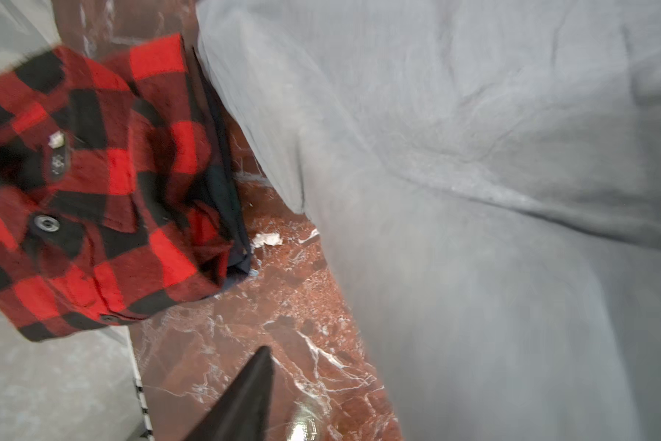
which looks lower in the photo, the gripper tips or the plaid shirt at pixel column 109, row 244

the gripper tips

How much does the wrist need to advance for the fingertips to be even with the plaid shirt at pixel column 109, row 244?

roughly 10.8 centimetres

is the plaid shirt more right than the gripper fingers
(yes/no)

no

